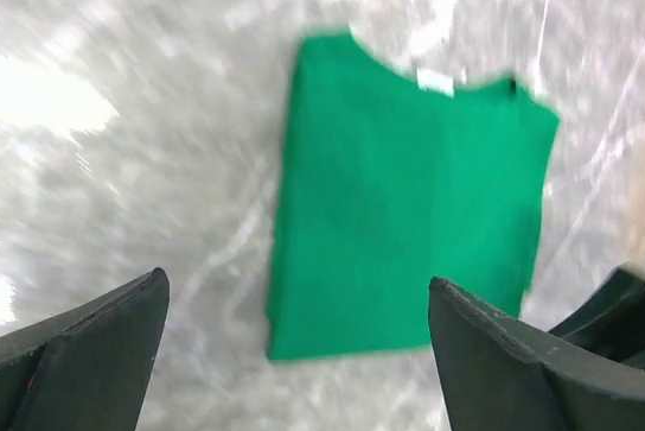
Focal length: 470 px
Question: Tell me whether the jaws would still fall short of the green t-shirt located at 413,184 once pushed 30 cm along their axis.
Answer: no

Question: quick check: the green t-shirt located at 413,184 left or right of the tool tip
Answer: Confirmed: right.

